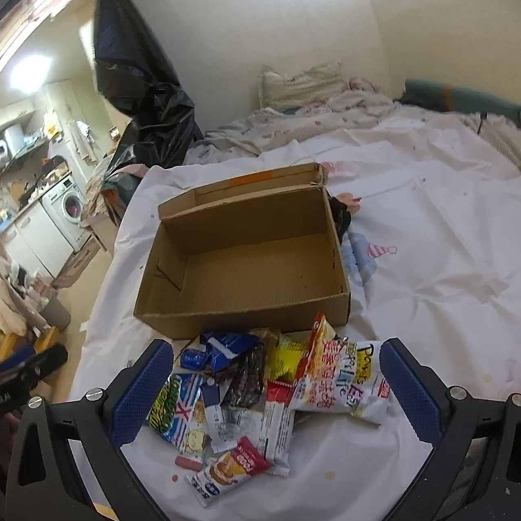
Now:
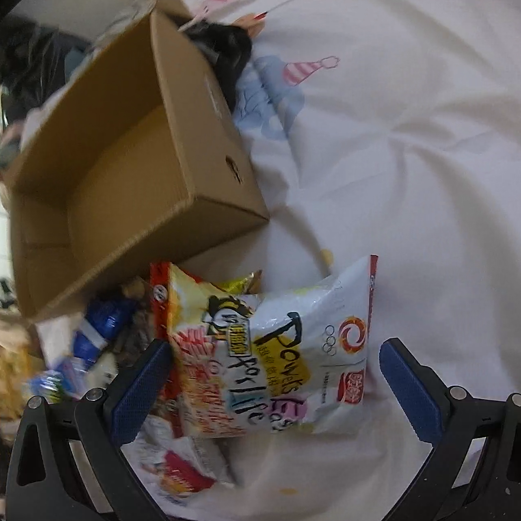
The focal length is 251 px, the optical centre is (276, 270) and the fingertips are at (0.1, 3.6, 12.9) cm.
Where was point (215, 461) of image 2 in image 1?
[288, 441]
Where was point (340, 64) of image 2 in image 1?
[397, 252]
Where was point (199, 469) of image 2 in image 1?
[266, 452]
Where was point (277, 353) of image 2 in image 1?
[363, 357]
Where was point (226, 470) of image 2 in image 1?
[288, 454]
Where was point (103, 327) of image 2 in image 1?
[231, 345]
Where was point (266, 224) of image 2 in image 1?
[346, 323]
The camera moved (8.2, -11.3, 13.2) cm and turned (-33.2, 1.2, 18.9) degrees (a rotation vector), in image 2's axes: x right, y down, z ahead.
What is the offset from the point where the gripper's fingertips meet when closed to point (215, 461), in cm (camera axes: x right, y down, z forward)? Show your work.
In image 1: (288, 441)
Lens distortion: too large to triangulate
Depth ≈ 13.5 cm
Right of the camera ≈ -4.3 cm
Down from the camera ≈ 13.5 cm
From the fingertips = (right, down, depth) − fingertips = (-4.3, 13.5, 13.5) − (0.1, 3.6, 12.9) = (-4.4, 9.9, 0.6) cm
If I closed now, would that point be between the fingertips? no
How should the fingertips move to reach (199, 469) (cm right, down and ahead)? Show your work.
In image 1: (266, 452)
Lens distortion: too large to triangulate
Depth ≈ 13.8 cm
Right of the camera ≈ -5.8 cm
Down from the camera ≈ 15.1 cm
From the fingertips = (right, down, depth) − fingertips = (-5.8, 15.1, 13.8) − (0.1, 3.6, 12.9) = (-5.9, 11.5, 0.9) cm
If I closed now, would that point be between the fingertips? no
